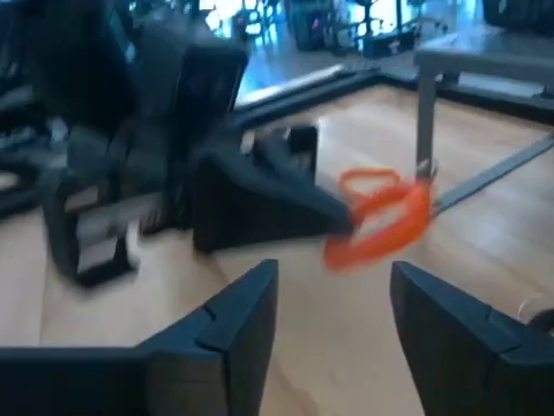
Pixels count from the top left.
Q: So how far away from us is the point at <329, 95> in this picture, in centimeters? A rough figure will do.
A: ~61 centimeters.
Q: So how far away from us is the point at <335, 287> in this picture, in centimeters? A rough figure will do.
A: ~27 centimeters.
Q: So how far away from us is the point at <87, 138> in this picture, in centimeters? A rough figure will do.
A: ~23 centimeters.
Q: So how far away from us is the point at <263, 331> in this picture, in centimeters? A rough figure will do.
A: ~8 centimeters.
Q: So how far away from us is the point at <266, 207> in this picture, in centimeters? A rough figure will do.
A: ~18 centimeters.
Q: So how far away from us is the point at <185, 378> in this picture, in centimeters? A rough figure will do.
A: ~4 centimeters.
